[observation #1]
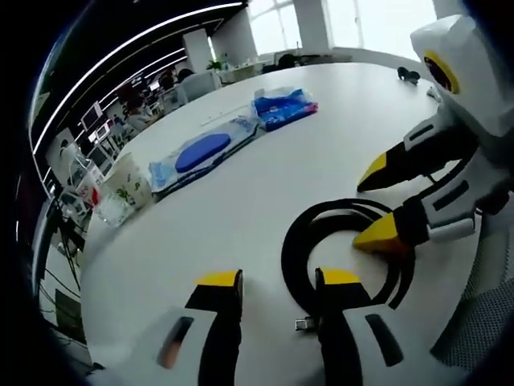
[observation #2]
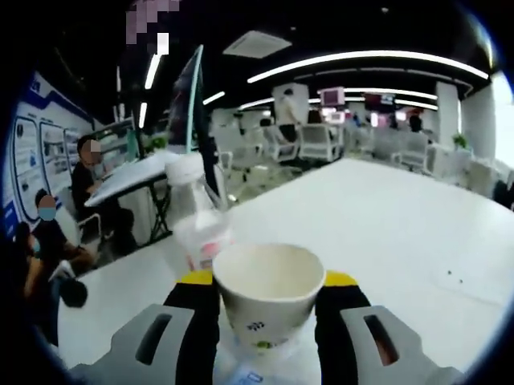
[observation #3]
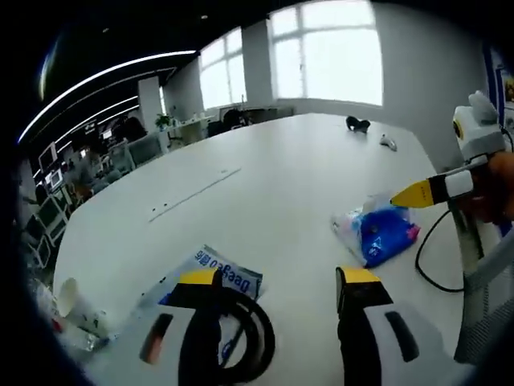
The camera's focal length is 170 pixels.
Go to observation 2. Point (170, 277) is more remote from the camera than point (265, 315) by 5.8 inches.
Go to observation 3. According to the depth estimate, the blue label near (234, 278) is 7.0 inches from the camera.
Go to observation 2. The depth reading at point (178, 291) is 2.7 inches.
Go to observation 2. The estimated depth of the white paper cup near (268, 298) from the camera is 2.6 inches.
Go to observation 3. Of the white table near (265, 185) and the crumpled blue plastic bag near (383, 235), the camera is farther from the white table.
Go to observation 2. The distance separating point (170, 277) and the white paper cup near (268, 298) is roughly 9.0 inches.
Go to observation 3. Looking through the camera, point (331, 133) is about 31.9 inches away.
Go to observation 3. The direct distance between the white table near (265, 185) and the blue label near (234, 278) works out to 9.7 inches.
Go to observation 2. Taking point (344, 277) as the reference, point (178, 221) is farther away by 1.7 inches.
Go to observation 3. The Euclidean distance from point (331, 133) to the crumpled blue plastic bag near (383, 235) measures 28.7 inches.
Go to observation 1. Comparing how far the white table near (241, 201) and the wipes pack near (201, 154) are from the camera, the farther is the wipes pack.
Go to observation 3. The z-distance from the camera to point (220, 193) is 14.7 inches.
